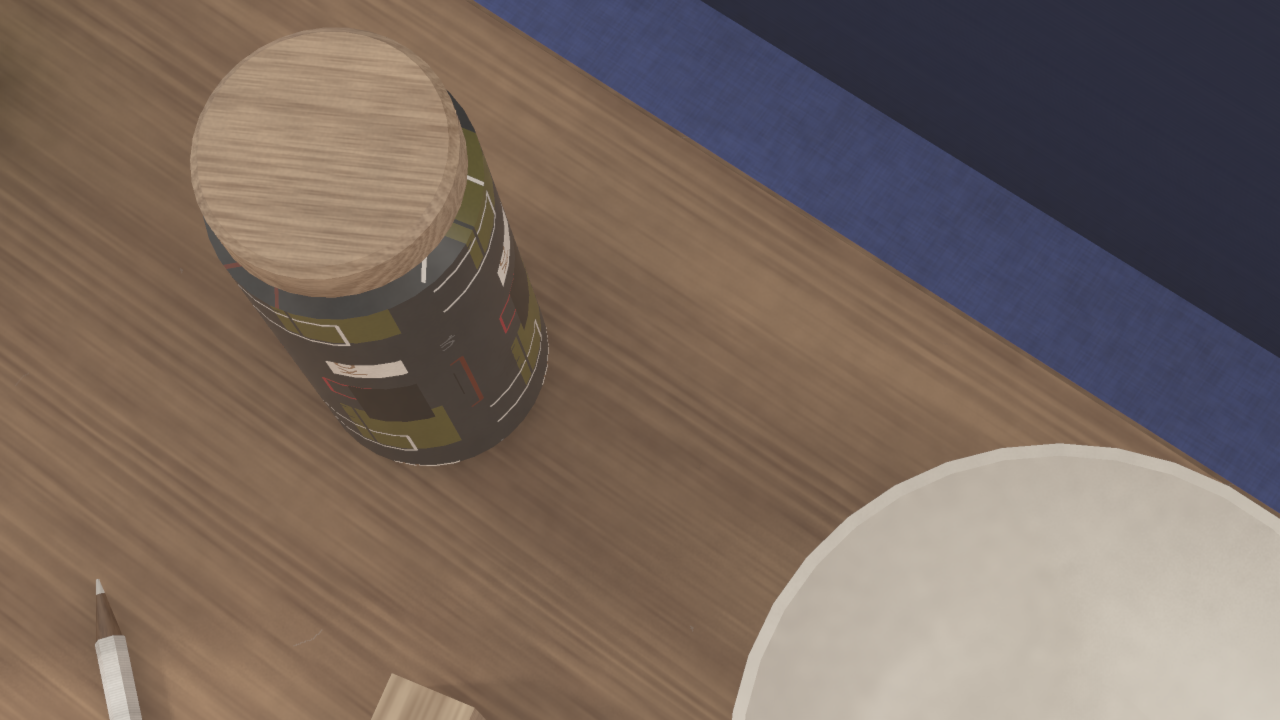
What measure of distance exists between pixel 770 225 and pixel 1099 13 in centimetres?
46.5

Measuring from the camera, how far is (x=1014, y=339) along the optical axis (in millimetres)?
1227

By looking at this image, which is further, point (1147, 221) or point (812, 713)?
point (1147, 221)

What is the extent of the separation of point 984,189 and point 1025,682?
2.402 ft

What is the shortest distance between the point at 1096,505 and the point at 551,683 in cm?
14.4

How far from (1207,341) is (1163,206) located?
11.1 centimetres

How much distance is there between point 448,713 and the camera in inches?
21.33

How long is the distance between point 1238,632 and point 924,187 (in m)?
0.741

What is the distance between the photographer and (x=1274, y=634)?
52.9 cm

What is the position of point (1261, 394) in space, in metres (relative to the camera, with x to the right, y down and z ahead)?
(0.338, 0.019, 1.207)

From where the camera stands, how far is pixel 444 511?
1.906 ft

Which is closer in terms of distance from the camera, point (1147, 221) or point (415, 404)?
point (415, 404)

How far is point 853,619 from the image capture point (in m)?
0.539

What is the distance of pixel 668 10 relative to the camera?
4.280 feet

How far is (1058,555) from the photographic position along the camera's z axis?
54.6 centimetres

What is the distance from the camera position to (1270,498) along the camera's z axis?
118.9 cm

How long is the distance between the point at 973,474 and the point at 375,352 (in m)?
0.145

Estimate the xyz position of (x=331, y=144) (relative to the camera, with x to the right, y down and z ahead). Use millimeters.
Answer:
(-63, -44, 456)

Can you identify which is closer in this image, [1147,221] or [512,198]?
[512,198]

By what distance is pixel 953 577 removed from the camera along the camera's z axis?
0.547 meters

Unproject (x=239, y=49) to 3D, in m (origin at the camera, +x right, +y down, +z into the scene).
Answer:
(-0.113, -0.088, 0.627)

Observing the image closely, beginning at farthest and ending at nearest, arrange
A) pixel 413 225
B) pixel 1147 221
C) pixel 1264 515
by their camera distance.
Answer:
pixel 1147 221 > pixel 1264 515 > pixel 413 225

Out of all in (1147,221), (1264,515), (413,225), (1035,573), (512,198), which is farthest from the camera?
(1147,221)
